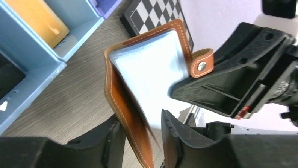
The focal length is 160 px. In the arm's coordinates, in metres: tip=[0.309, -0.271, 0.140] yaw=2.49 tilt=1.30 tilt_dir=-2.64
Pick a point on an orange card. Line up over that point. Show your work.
Orange card: at (35, 18)
Where the gripper would land: (140, 110)
Error right in the image: about -0.063 m
Error up in the image: about 0.097 m
Image right, in the arm's axes = (cos(yaw), sin(yaw)) = (cos(2.49), sin(2.49)) = (-0.795, 0.606)
Image up, in the arm's axes = (-sin(yaw), cos(yaw)) = (-0.606, -0.795)
Move = error right * image right + error up * image up = -0.063 * (-0.795, 0.606) + 0.097 * (-0.606, -0.795) = (-0.009, -0.115) m
New position = tip + move = (0.309, -0.271) + (-0.009, -0.115) = (0.300, -0.386) m
Length of the move = sqrt((-0.009)^2 + (-0.115)^2) = 0.115 m
Lined up to begin with (within 0.02 m)? 0.115 >= 0.02, so no
